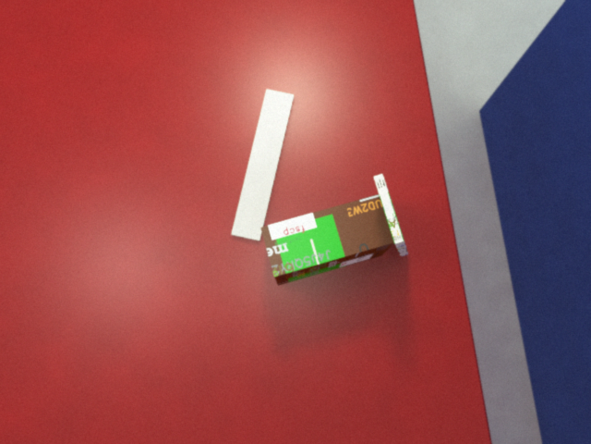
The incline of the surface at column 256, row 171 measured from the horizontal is 0 deg.
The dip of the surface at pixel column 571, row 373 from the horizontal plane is 90 deg.
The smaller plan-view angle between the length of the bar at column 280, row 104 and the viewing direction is 15 deg.
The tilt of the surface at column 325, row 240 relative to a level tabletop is 0 deg.
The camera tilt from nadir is 10 deg.
